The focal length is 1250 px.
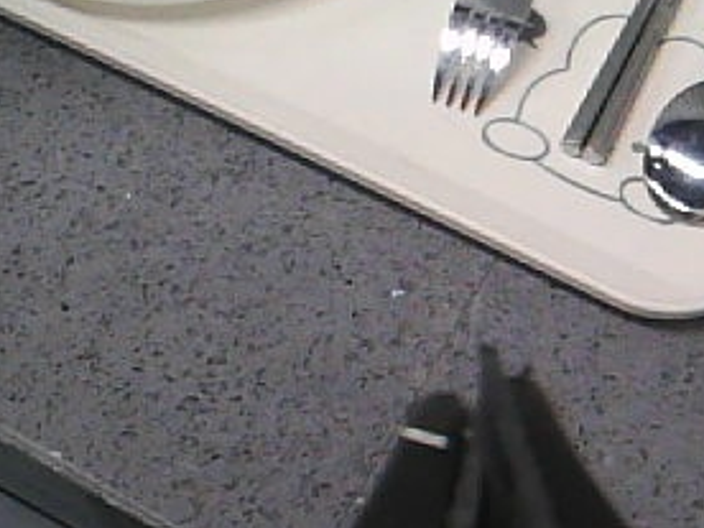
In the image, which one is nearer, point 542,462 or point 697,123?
point 542,462

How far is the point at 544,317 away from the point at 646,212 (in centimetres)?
4.7

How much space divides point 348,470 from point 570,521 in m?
0.257

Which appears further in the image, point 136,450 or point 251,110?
point 251,110

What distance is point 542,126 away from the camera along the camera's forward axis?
39.2 cm

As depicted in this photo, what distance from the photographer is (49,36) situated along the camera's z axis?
414mm

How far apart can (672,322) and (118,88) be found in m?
0.189

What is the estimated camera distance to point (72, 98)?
0.407m

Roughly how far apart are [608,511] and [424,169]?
298 mm

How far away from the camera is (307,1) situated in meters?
0.419

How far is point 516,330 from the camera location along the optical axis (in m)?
0.361

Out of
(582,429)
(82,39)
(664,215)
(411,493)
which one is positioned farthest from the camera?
(82,39)

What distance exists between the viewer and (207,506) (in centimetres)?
34.1

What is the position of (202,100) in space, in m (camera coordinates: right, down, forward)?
(-0.046, -0.050, 0.390)

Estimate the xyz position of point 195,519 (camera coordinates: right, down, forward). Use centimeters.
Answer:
(-4.0, 6.5, 33.9)

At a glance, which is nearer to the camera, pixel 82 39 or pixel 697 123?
pixel 697 123

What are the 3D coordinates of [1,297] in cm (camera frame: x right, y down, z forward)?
(-10.0, 0.9, 37.4)

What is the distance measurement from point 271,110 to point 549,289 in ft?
0.346

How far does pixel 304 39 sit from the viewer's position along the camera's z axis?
411 millimetres

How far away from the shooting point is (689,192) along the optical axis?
0.372 meters

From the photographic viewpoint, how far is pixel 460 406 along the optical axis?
10.8 cm

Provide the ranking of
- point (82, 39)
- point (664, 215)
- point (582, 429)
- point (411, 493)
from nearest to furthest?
point (411, 493), point (582, 429), point (664, 215), point (82, 39)

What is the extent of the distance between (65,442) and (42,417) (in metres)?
0.010
